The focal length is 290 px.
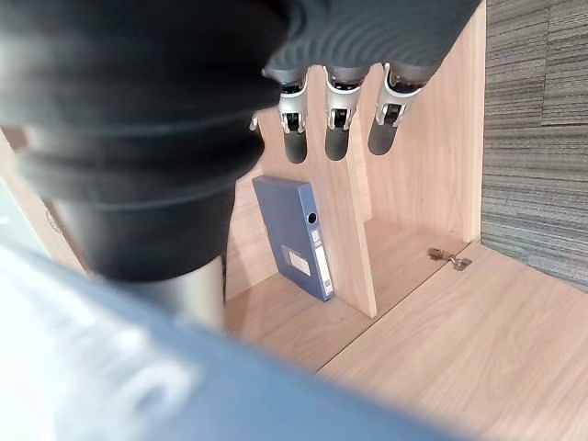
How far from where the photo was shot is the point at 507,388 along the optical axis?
0.316 meters

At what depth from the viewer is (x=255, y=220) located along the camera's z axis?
0.509m

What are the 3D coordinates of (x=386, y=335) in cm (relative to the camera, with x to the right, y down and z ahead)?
(14.5, 13.7, 39.8)

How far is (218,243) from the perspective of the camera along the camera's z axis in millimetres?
78

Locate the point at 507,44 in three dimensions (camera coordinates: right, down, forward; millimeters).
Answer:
(320, -271, 402)

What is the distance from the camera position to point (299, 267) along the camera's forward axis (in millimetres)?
487

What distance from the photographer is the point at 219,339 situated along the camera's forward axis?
0.103 m

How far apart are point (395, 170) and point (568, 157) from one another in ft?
0.816

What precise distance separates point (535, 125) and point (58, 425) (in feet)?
1.962

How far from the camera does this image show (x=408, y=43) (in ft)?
0.257

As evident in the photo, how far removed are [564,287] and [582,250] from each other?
6.5cm

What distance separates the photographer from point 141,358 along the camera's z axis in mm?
123

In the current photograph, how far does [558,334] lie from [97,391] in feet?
1.601

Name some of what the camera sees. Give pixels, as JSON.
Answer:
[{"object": "folder", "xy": [110, 387]}]

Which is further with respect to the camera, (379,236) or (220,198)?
(379,236)

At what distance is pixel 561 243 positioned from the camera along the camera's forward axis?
0.444 meters

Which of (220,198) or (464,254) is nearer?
(220,198)

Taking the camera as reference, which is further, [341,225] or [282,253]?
[282,253]
